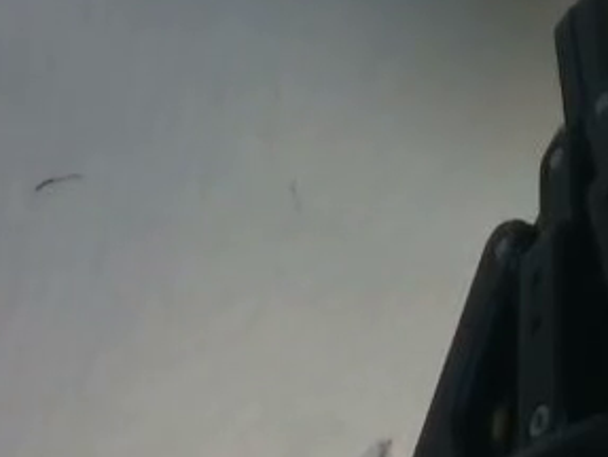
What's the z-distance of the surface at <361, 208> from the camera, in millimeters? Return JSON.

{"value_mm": 457}

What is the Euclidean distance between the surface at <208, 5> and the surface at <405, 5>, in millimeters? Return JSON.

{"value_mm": 66}

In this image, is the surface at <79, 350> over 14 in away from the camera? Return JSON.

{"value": true}

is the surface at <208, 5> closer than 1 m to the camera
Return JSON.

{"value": true}

